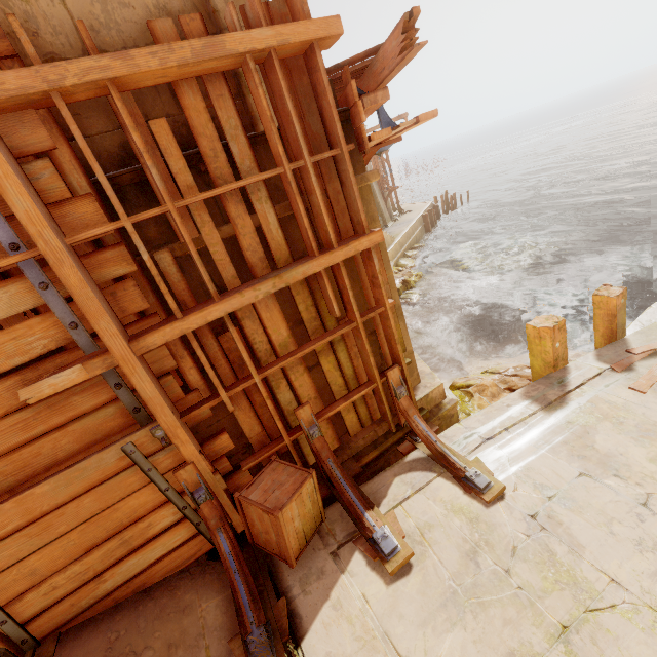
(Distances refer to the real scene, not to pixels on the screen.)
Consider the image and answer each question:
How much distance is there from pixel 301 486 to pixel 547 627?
6.94ft

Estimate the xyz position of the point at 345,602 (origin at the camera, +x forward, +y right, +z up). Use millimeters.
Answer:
(2762, 142, -2300)

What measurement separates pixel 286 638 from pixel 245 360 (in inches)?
88.8

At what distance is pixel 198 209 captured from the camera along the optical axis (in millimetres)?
2961

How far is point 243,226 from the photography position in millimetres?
3170

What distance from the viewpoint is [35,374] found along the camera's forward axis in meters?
2.64

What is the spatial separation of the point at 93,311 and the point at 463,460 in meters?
3.99

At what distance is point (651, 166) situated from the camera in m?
24.8

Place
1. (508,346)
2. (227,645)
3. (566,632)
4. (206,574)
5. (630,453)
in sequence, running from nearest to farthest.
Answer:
(566,632) < (227,645) < (206,574) < (630,453) < (508,346)

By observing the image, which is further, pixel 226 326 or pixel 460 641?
pixel 226 326

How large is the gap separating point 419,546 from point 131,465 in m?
2.75

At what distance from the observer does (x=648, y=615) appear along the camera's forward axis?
2.38m

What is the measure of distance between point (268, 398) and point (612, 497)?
357 cm

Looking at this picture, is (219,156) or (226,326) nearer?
(219,156)

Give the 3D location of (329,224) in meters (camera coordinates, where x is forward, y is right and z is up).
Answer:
(3.31, 0.01, 1.05)

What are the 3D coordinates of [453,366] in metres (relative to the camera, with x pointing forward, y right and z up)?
(9.52, 3.62, -1.12)

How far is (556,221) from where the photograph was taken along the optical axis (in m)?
20.8

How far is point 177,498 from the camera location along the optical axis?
3.11m

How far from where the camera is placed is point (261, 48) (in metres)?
2.66

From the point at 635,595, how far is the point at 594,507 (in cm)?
78

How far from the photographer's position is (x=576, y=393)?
4812 mm

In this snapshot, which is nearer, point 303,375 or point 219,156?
point 219,156

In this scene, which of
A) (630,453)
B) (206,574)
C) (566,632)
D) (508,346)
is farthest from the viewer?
(508,346)
